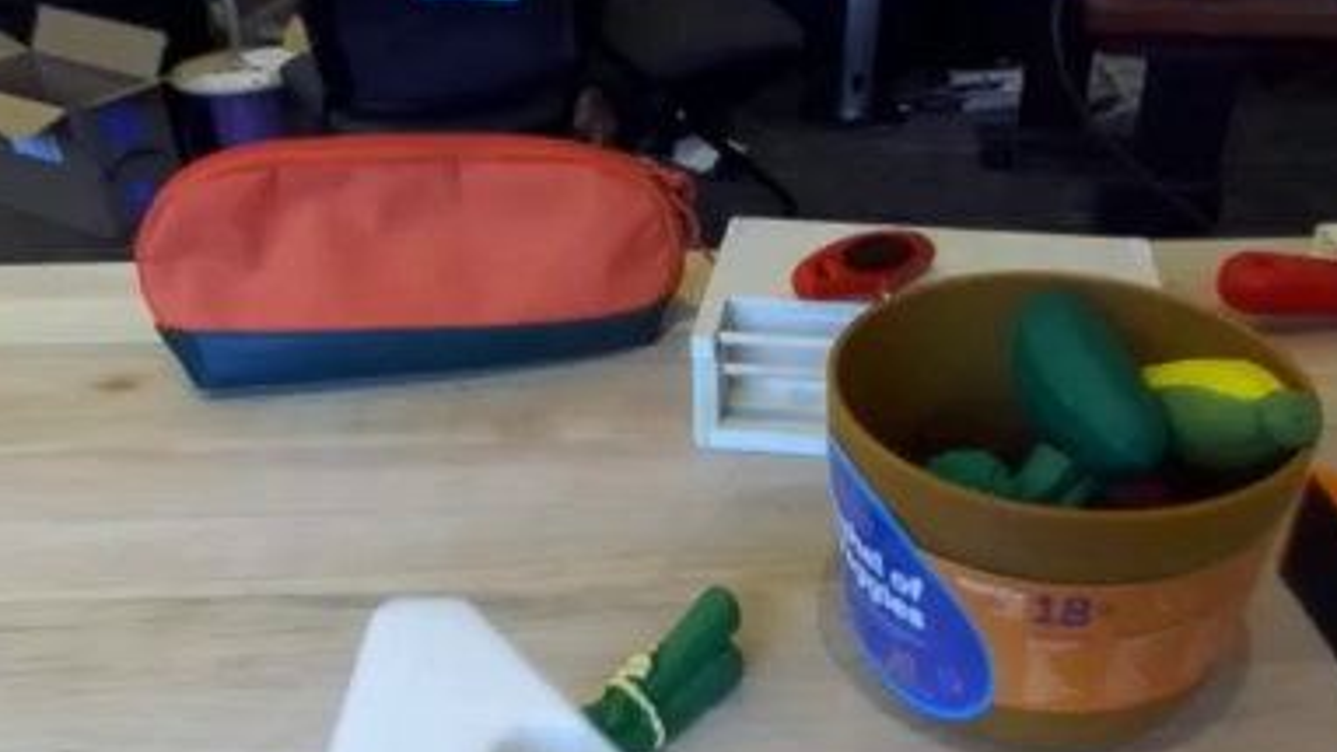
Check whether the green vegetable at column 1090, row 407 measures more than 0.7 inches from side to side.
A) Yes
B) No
A
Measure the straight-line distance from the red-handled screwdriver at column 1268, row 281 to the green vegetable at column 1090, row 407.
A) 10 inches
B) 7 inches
A
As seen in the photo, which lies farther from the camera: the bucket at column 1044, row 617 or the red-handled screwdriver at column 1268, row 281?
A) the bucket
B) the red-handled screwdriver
B
